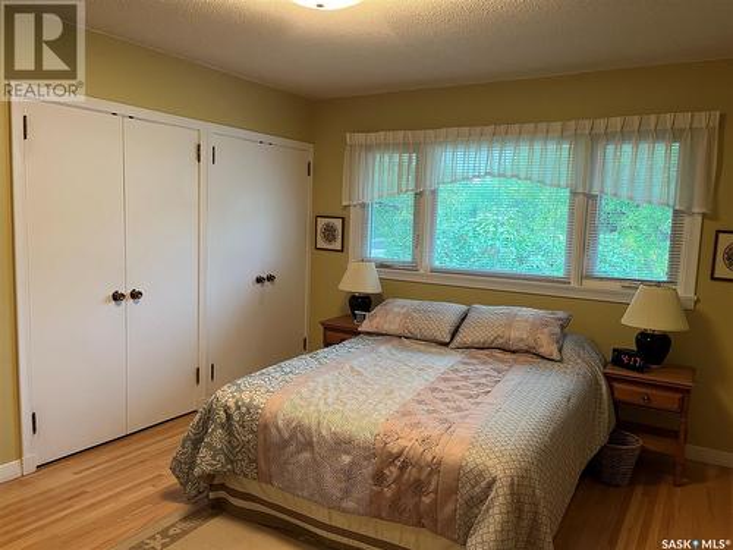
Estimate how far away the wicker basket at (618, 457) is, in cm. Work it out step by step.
Endpoints: (626, 431), (607, 484)
Actual size: about 30.8 cm
Size in pixels = sqrt((626 - 607)^2 + (484 - 431)^2) = 56 px
Focal length: about 540 px
Depth = focal length * actual size / size in pixels = 540 * 30.8 / 56 = 297.0 cm
